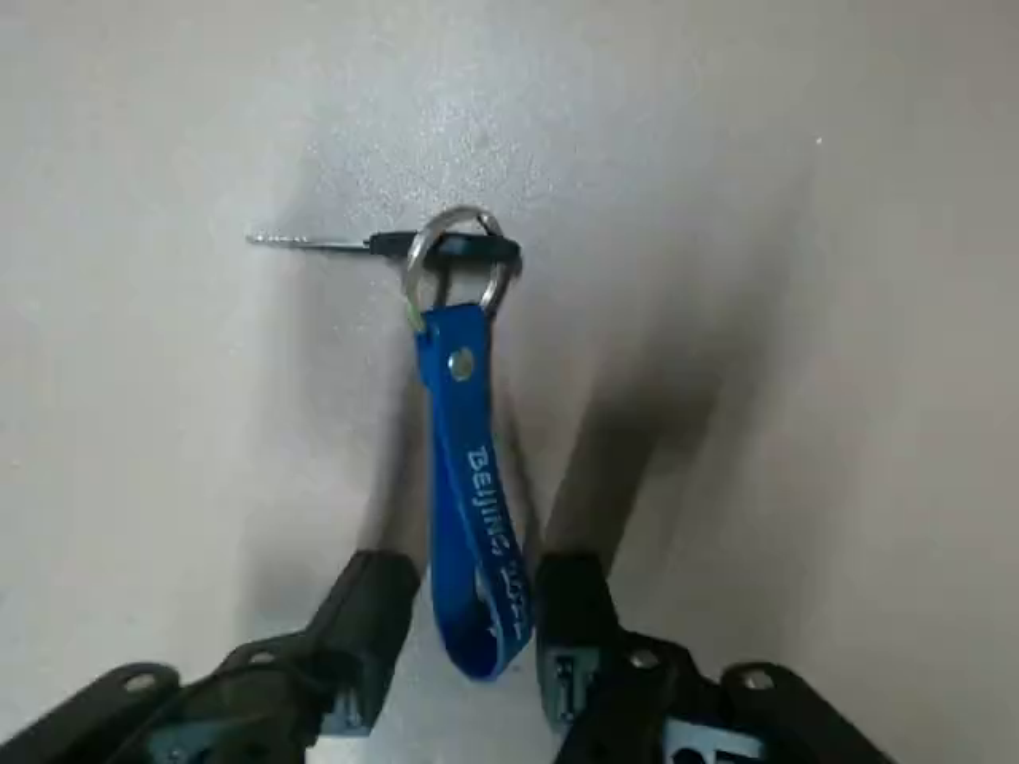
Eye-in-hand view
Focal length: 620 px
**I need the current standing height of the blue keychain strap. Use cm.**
1.8 cm

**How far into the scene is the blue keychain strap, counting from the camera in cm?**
15.4 cm

